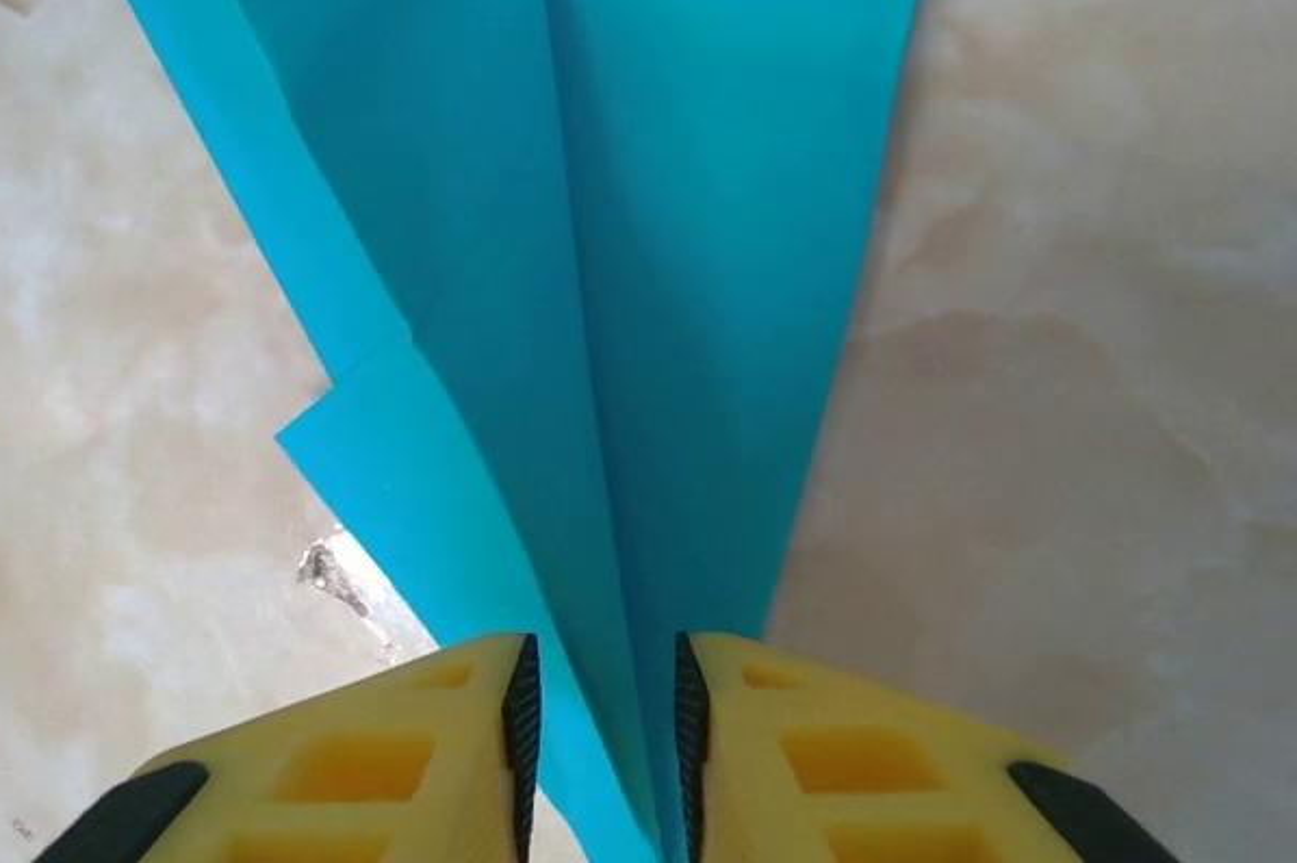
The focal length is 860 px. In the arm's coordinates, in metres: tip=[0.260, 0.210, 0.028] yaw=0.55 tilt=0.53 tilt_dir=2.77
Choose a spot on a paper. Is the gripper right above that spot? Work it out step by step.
Paper: at (625, 148)
Spot straight below the gripper: (658, 616)
Offset right in the image ≈ -0.003 m
Offset up in the image ≈ 0.060 m
Image right, in the arm's axes = (cos(yaw), sin(yaw)) = (cos(0.55), sin(0.55)) = (0.853, 0.523)
Image up, in the arm's axes = (-sin(yaw), cos(yaw)) = (-0.523, 0.853)
Move = offset right · image right + offset up · image up = -0.003 · (0.853, 0.523) + 0.060 · (-0.523, 0.853) = (-0.034, 0.050) m
Goal = tip + move = (0.260, 0.210) + (-0.034, 0.050) = (0.226, 0.260) m
Distance to move = √((-0.034)² + 0.050²) = 0.060 m
Lined up (within 0.02 m)? 0.060 ≥ 0.02, so no
